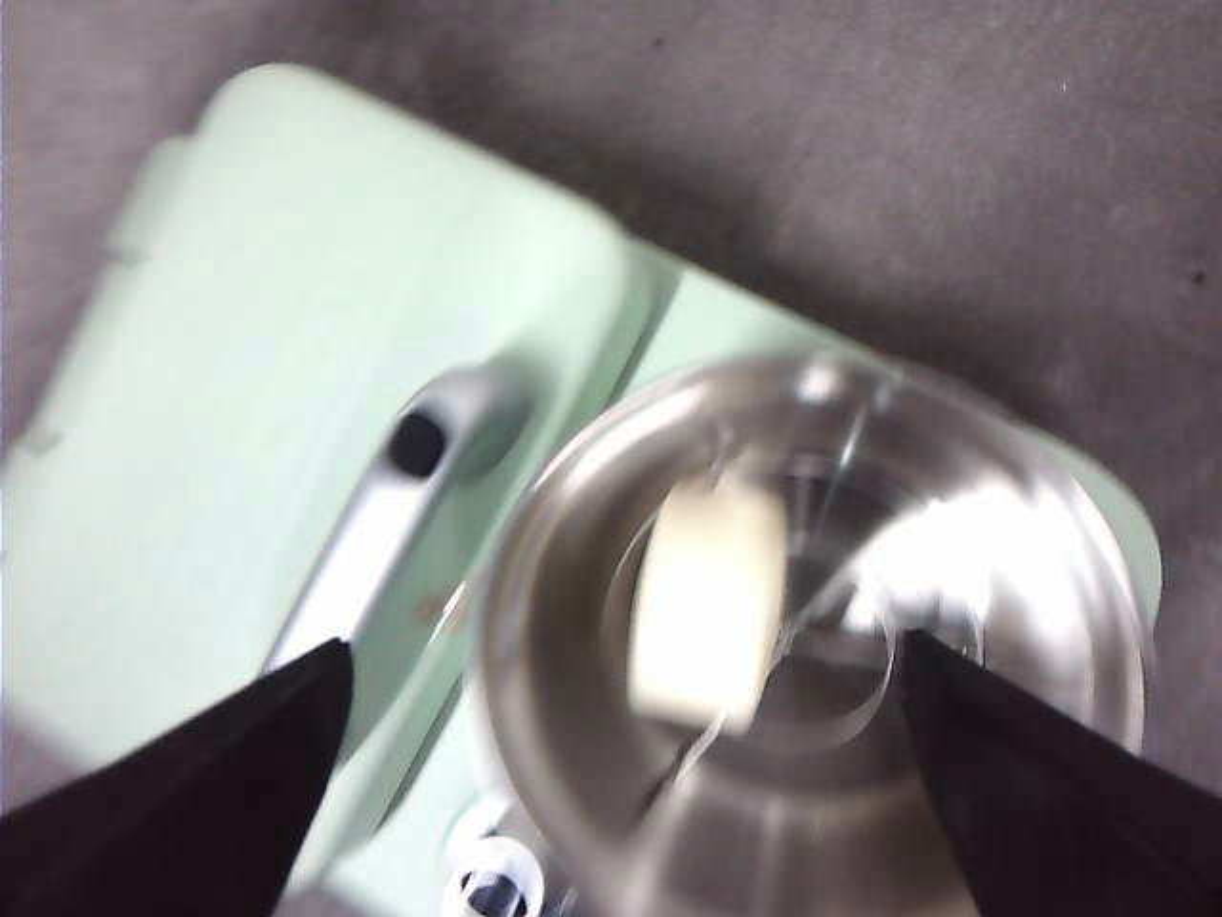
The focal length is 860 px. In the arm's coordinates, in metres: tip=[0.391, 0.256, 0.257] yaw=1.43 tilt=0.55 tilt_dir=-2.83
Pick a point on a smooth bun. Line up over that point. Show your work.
Smooth bun: at (703, 597)
Spot straight below the gripper: (722, 619)
Error right in the picture ≈ -0.005 m
Error up in the picture ≈ 0.005 m
Picture right, in the arm's axes = (cos(yaw), sin(yaw)) = (cos(1.43), sin(1.43)) = (0.140, 0.990)
Picture up, in the arm's axes = (-sin(yaw), cos(yaw)) = (-0.990, 0.140)
Move = error right · picture right + error up · picture up = -0.005 · (0.140, 0.990) + 0.005 · (-0.990, 0.140) = (-0.006, -0.004) m
New position = tip + move = (0.391, 0.256) + (-0.006, -0.004) = (0.385, 0.252) m
Distance to move = √((-0.006)² + (-0.004)²) = 0.007 m
Already lined up (within 0.02 m)? 0.007 < 0.02, so yes
